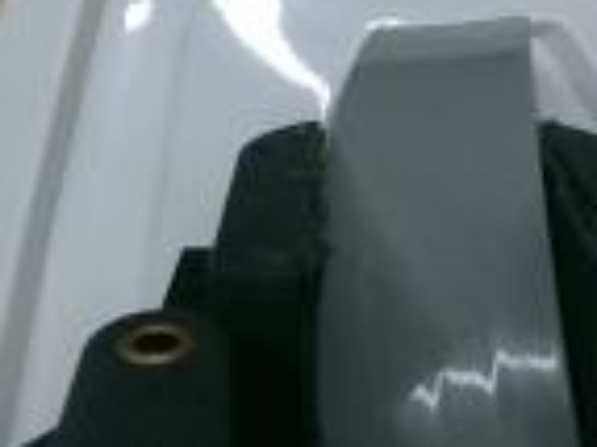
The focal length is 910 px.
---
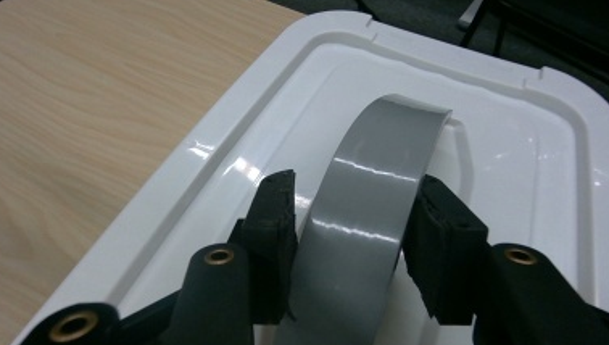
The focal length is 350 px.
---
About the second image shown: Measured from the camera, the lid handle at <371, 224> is 3.6 inches away.
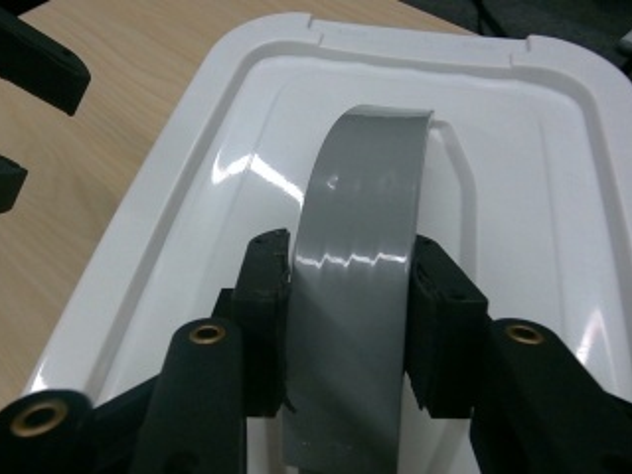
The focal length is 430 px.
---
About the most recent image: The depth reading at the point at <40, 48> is 6.0 inches.
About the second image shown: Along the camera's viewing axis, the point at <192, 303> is 2.3 inches out.
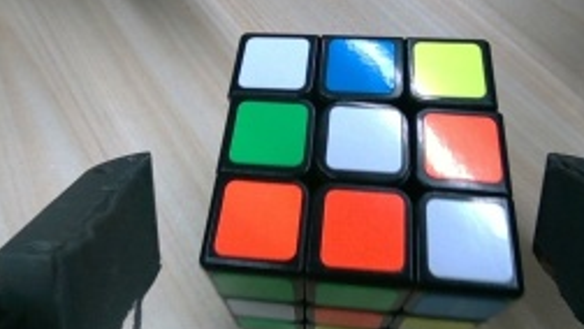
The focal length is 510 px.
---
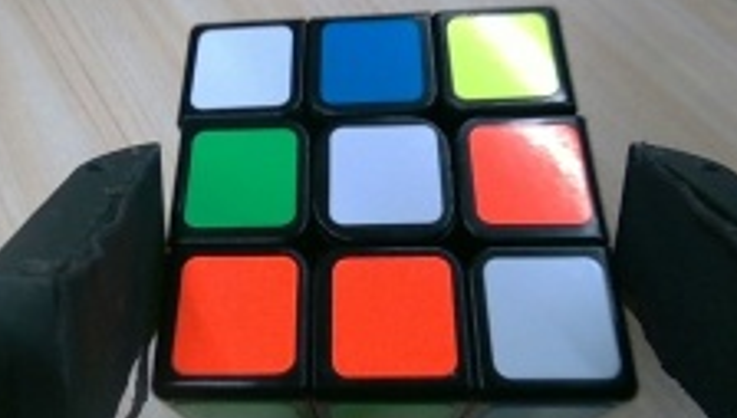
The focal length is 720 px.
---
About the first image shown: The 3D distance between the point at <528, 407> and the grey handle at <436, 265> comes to 0.6 inches.
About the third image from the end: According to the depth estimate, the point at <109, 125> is 13.4 inches from the camera.
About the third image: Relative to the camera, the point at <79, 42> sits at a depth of 15.7 inches.
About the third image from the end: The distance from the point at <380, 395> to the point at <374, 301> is 0.7 inches.
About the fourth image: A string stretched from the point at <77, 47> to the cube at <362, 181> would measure 5.9 inches.
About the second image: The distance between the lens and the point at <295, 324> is 3.4 inches.
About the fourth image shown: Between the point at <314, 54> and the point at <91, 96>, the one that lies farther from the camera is the point at <91, 96>.
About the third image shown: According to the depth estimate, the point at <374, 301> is 3.3 inches from the camera.
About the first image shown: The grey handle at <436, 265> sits 3.5 inches from the camera.
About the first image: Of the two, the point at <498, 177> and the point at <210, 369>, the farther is the point at <498, 177>.
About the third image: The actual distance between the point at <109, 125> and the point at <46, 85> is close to 7.6 inches.
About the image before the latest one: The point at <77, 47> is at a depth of 7.4 inches.
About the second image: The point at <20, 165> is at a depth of 11.5 inches.
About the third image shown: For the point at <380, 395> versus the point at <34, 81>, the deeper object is the point at <34, 81>.
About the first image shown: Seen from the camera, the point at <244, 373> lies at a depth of 3.1 inches.
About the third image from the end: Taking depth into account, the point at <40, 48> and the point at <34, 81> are 0.6 inches apart.
